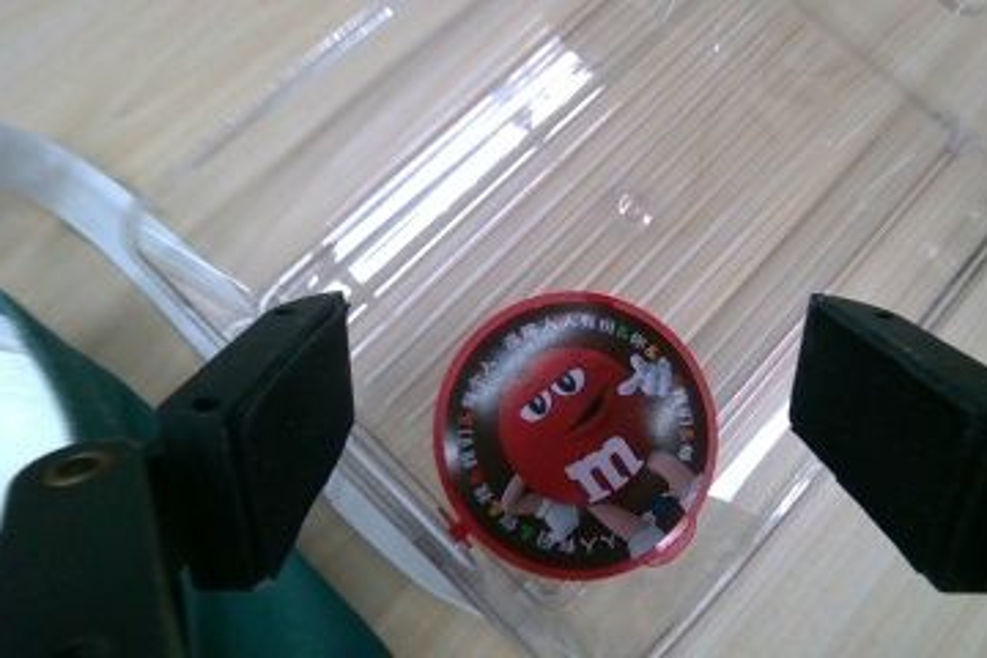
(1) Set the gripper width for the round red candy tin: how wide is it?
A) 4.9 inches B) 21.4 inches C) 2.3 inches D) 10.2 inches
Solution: C
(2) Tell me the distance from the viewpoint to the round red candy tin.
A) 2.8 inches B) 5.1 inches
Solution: B
